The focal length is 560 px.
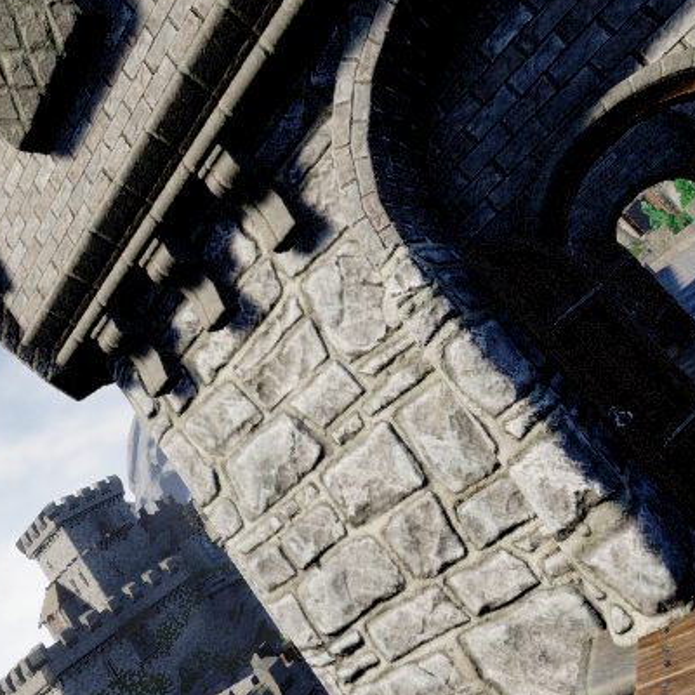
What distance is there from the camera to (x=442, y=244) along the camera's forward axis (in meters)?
4.57

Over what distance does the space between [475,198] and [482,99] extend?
2.61ft

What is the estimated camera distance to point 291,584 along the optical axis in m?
5.12

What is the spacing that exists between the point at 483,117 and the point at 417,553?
361 centimetres

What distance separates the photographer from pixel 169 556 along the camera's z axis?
78337mm

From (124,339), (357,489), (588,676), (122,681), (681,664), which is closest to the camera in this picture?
(681,664)

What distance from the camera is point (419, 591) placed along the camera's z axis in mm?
4475

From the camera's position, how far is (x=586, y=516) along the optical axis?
3.55 metres

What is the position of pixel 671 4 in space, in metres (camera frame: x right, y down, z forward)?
(2.28, -2.41, 3.94)

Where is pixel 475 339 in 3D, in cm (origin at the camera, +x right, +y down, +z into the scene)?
(86, -5, 374)

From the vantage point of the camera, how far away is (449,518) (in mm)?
4237

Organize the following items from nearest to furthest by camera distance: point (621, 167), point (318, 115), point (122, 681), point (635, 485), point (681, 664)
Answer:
point (681, 664) < point (635, 485) < point (318, 115) < point (621, 167) < point (122, 681)

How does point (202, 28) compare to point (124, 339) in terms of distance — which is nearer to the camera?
point (202, 28)

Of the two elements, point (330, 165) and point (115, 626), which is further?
point (115, 626)

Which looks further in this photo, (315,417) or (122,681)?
(122,681)

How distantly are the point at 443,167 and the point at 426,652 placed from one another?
4088 mm

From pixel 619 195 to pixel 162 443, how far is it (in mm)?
9404

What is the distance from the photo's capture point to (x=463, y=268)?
14.8ft

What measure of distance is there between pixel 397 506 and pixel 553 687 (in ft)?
5.53

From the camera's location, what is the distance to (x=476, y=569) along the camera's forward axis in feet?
13.8

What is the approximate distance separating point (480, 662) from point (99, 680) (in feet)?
232

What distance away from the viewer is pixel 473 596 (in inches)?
167

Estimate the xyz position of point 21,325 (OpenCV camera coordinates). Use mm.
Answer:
(-3288, -216, 5579)
